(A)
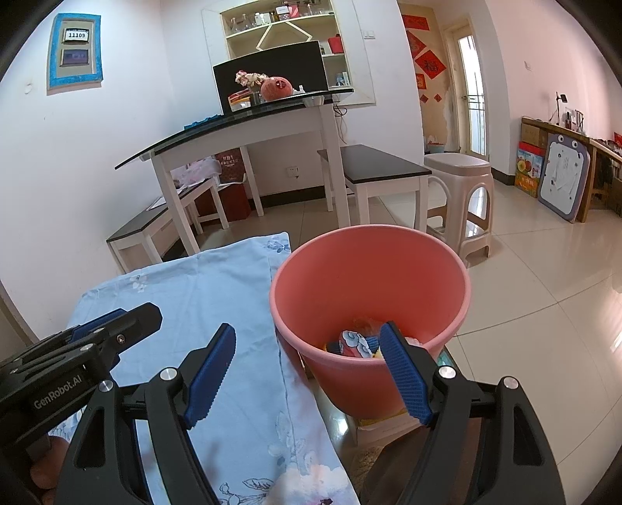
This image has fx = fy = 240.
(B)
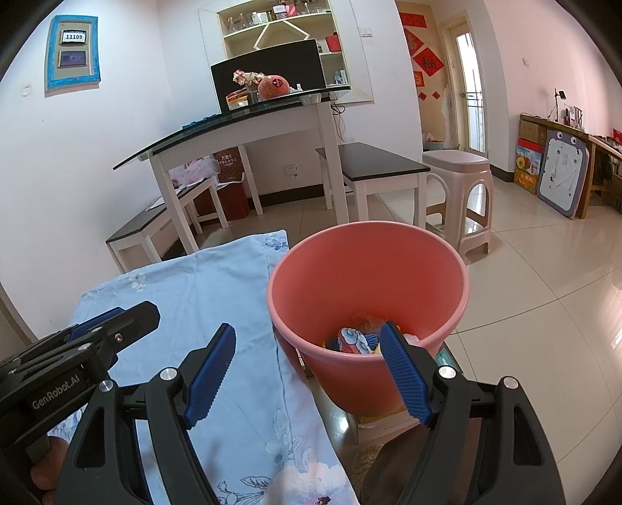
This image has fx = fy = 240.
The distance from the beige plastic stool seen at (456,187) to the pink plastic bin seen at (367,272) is 72.3cm.
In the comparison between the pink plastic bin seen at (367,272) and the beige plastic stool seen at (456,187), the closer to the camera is the pink plastic bin.
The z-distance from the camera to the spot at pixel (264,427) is 16.2cm.
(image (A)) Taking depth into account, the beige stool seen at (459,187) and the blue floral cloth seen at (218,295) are 91.8cm apart.
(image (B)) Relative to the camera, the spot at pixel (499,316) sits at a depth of 67.8cm.
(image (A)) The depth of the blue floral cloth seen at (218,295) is 32.9cm.
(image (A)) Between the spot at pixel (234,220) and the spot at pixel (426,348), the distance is 191.7cm.
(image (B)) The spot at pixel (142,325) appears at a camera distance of 11.5cm.
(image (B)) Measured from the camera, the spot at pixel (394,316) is 38.5cm away.
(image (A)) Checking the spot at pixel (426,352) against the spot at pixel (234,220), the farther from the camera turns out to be the spot at pixel (234,220).
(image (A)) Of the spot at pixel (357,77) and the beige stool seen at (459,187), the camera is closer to the beige stool seen at (459,187).
